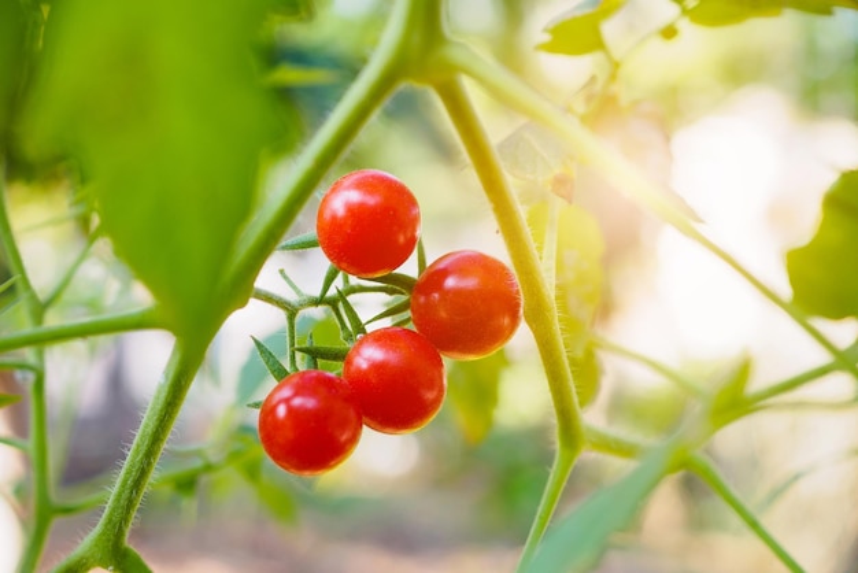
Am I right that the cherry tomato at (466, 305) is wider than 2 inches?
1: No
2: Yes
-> 1: No
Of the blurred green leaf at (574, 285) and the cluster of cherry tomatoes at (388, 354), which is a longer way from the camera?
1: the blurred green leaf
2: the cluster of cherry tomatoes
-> 1: the blurred green leaf
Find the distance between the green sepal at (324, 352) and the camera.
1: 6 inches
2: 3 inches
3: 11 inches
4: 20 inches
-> 3: 11 inches
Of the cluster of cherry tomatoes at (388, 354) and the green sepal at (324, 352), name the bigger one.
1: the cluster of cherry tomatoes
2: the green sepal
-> 1: the cluster of cherry tomatoes
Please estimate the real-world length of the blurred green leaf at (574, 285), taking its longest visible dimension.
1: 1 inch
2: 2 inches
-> 2: 2 inches
